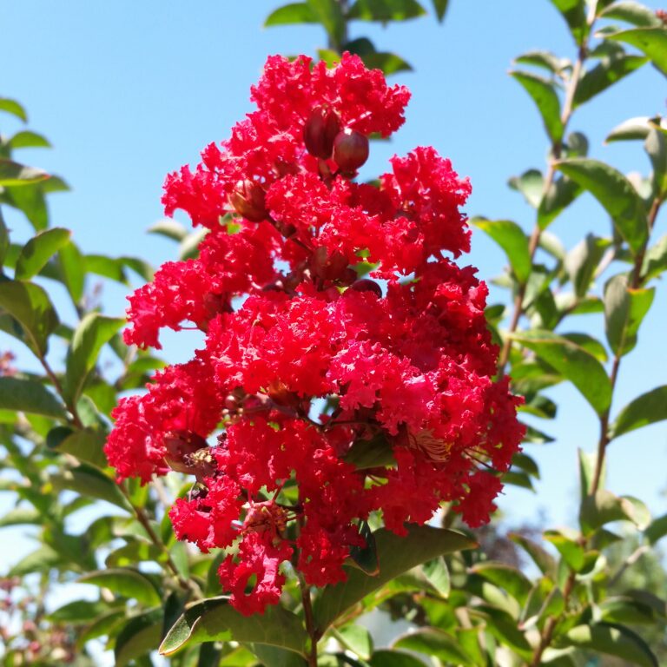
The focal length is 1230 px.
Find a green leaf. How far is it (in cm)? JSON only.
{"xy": [389, 566], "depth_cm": 28.1}
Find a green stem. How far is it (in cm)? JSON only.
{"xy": [544, 190], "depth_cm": 44.9}
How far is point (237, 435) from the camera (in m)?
0.266
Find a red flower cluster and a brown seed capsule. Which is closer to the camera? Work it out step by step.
Red flower cluster: at (319, 341), depth ≈ 25.9 cm
Brown seed capsule: at (320, 132), depth ≈ 29.2 cm
Depths: 25.9 < 29.2
Answer: red flower cluster
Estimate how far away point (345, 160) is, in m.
0.290
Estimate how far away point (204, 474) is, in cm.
27.5
